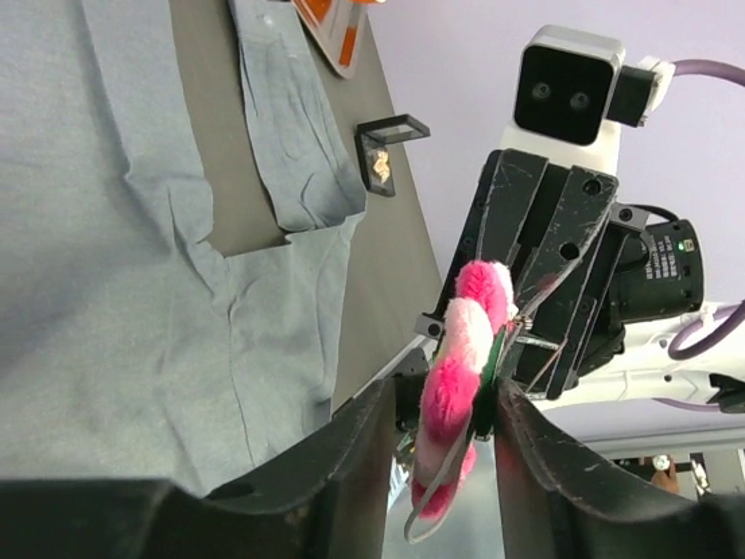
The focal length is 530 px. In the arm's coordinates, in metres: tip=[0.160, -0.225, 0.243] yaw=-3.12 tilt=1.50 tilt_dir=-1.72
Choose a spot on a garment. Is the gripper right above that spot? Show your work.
Garment: pixel (159, 356)
Where the gripper would land: left of the image
Offset right in the image ≈ 0.063 m
Offset up in the image ≈ 0.084 m
Image right, in the arm's axes = (cos(yaw), sin(yaw)) = (cos(-3.12), sin(-3.12)) = (-1.000, -0.022)
Image up, in the arm's axes = (-sin(yaw), cos(yaw)) = (0.022, -1.000)
Move = offset right · image right + offset up · image up = 0.063 · (-1.000, -0.022) + 0.084 · (0.022, -1.000) = (-0.061, -0.085) m
Target = tip + move = (0.160, -0.225) + (-0.061, -0.085) = (0.099, -0.310) m
Length of the move = √((-0.061)² + (-0.085)²) = 0.105 m
Lined up (within 0.02 m)? 0.105 ≥ 0.02, so no
